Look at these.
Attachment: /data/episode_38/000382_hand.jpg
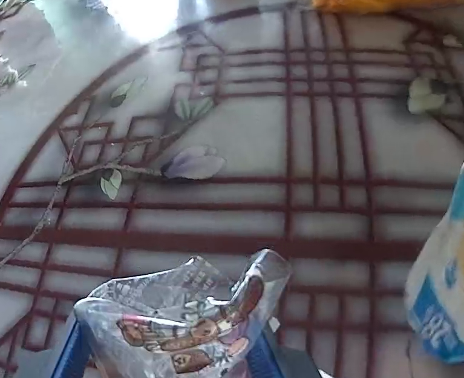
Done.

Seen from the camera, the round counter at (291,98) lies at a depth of 22.8 cm.
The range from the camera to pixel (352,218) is 18.0 cm.
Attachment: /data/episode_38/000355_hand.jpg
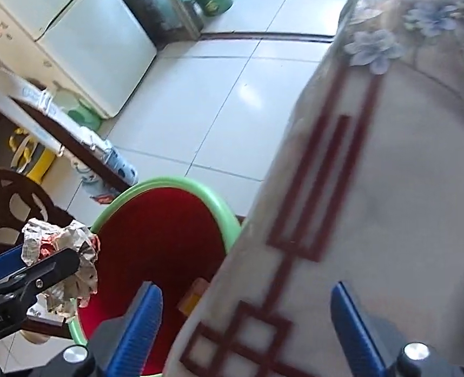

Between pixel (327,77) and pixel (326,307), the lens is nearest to pixel (326,307).
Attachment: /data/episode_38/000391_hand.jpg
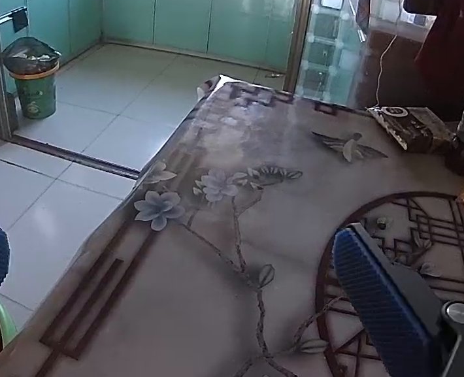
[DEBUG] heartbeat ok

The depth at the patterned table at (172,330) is 35.1 cm.
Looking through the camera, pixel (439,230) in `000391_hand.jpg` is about 50.2 cm away.
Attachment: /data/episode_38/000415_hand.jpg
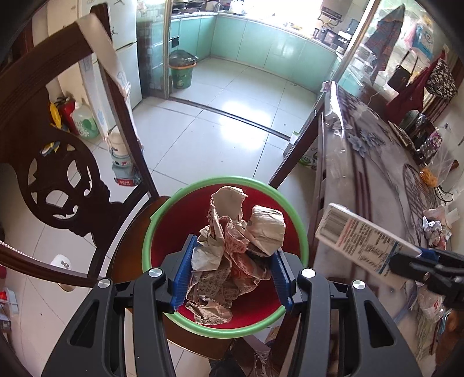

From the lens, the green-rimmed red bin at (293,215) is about 27.0 cm away.
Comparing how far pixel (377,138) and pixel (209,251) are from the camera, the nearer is pixel (209,251).
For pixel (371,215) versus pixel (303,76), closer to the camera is pixel (371,215).
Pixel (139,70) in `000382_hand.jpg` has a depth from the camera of 27.3 cm.
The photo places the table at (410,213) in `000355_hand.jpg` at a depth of 20.6 cm.
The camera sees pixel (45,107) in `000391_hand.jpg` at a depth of 187.2 cm.
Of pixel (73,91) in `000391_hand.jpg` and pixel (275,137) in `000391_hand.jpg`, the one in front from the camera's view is pixel (275,137) in `000391_hand.jpg`.
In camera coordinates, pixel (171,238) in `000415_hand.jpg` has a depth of 29.9 cm.
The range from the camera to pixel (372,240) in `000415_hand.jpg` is 12.1 cm.
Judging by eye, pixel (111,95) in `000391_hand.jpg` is 216.8 cm from the camera.
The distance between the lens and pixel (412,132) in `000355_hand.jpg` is 23.1 cm.
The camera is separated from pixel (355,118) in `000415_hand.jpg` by 37.7 cm.
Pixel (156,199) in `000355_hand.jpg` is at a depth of 42.3 cm.
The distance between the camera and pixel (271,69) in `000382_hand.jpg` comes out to 24.5 cm.
